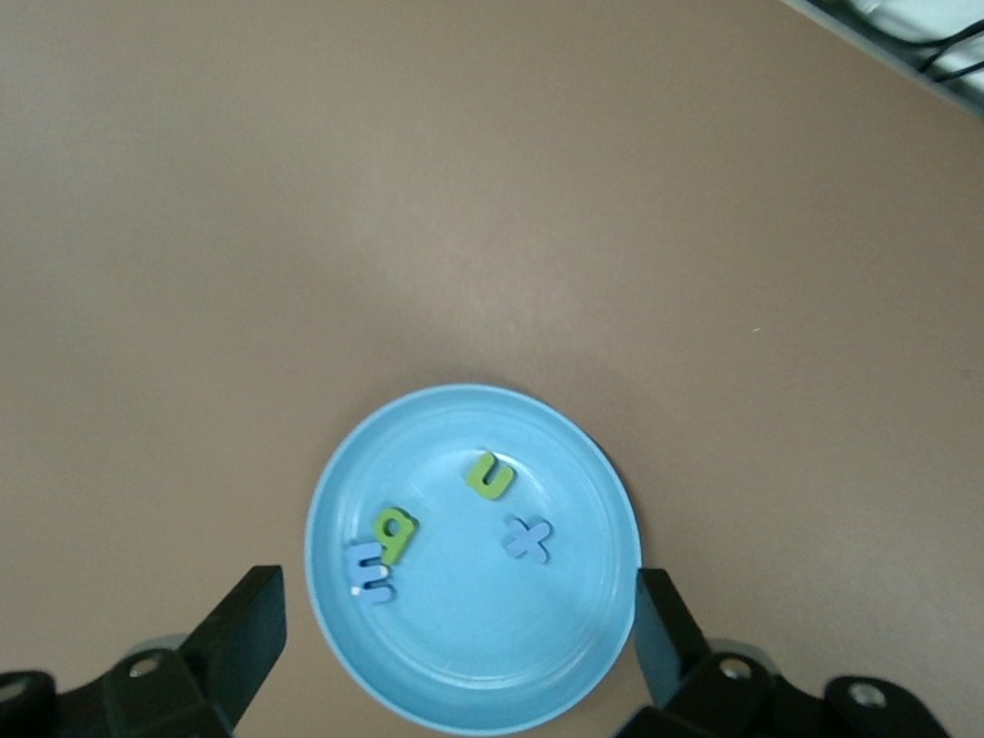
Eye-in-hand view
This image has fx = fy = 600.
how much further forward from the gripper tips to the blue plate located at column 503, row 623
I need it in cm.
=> 18.2 cm
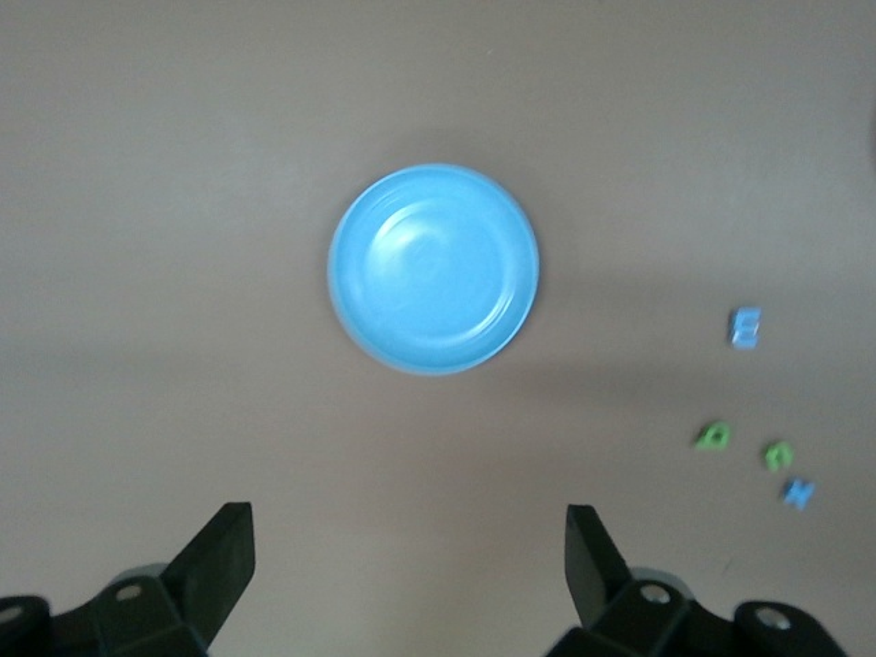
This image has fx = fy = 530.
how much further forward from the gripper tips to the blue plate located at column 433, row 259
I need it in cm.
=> 37.3 cm
